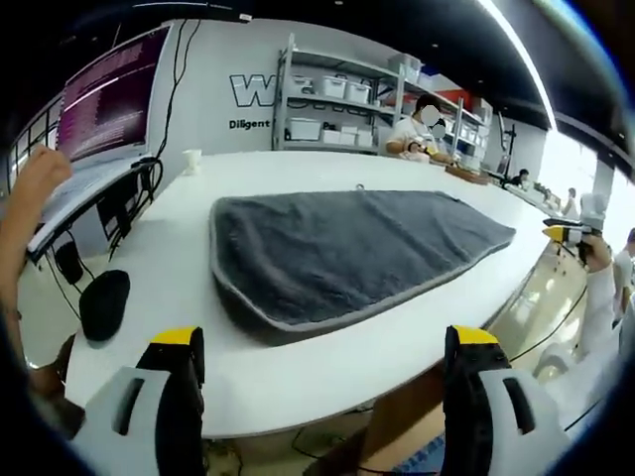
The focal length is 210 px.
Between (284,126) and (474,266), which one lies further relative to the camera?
(284,126)

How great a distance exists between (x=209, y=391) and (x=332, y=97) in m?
2.635

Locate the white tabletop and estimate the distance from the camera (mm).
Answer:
(298, 367), 140 mm

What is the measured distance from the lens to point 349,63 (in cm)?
197.9

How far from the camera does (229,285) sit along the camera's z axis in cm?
19.1

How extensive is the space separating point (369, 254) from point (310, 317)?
0.438 feet

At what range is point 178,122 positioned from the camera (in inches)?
78.55

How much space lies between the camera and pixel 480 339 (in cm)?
7.4

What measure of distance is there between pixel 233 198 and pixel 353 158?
85.8cm

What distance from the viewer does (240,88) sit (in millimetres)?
2081

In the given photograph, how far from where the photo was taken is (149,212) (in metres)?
0.347

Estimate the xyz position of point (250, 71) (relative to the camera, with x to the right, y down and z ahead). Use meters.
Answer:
(-0.931, -2.168, 1.997)

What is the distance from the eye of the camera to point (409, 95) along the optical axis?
2682 millimetres

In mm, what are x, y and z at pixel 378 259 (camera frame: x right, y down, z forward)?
(75, 29, 270)

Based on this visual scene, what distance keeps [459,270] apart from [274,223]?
293 mm

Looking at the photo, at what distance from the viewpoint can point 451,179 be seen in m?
1.029

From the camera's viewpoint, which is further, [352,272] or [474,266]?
[474,266]

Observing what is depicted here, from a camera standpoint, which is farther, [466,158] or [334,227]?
[466,158]
